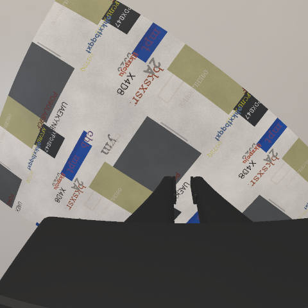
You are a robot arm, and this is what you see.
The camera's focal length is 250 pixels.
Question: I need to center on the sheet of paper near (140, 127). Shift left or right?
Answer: Left

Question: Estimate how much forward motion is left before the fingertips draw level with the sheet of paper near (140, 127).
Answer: 37 mm

